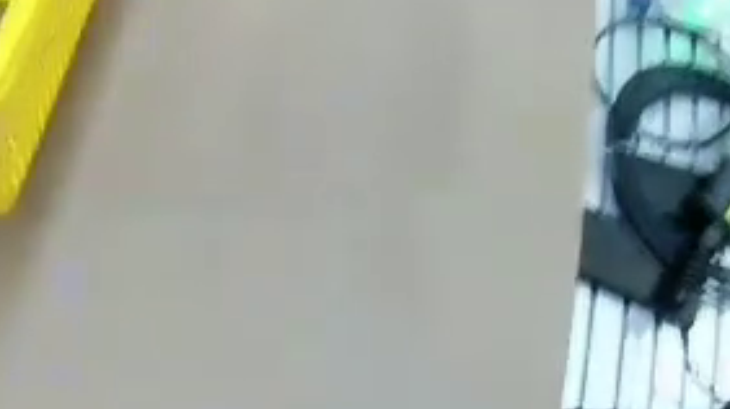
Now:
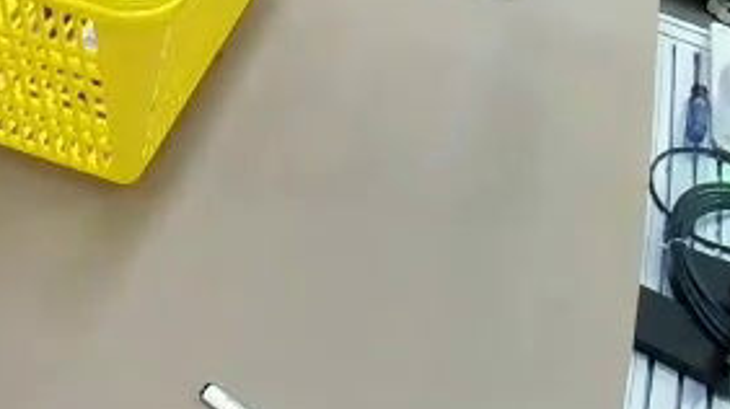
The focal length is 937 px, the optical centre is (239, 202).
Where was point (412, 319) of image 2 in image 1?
[329, 339]
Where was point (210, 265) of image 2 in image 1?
[103, 299]
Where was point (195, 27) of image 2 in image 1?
[48, 43]
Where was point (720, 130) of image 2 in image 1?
out of view
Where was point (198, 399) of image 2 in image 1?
out of view
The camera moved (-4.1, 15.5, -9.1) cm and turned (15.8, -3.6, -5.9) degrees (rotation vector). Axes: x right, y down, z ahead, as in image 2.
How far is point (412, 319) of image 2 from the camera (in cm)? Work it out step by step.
Same point in image 1: (329, 339)
Lens distortion: small
Without the rotation = (329, 339) rotated by (-15.8, 3.6, 5.9) degrees = (369, 636)
Shift in y = 636 - 319 = 317 px
Pixels from centre = 636 - 202 = 434 px
Depth = (focal length * move down - pixels from centre * move ahead) / shift = (937 * 15.5 - 434 * (-9.1)) / 317 = (14523.5 - (-3949.4)) / 317 = 18472.9 / 317 = 58.3 cm
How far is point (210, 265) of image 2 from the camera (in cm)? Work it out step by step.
Same point in image 1: (103, 299)
Lens distortion: small
Without the rotation = (103, 299) rotated by (-15.8, 3.6, 5.9) degrees = (132, 560)
Shift in y = 560 - 265 = 295 px
Pixels from centre = 560 - 202 = 358 px
Depth = (focal length * move down - pixels from centre * move ahead) / shift = (937 * 15.5 - 358 * (-9.1)) / 295 = (14523.5 - (-3257.8)) / 295 = 17781.3 / 295 = 60.3 cm
